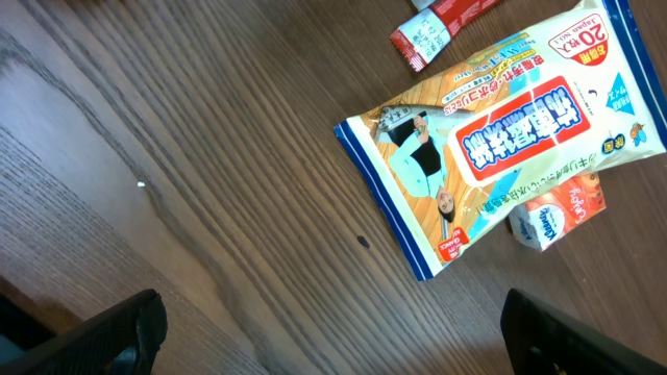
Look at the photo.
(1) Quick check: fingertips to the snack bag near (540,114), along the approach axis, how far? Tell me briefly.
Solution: Roughly 16.3cm ahead of the tips.
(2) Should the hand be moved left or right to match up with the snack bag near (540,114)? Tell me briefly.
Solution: right
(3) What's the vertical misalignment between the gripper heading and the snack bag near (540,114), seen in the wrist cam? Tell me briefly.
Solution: About 1.6cm up.
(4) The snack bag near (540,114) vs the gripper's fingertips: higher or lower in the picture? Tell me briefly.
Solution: The snack bag near (540,114) is higher in the picture.
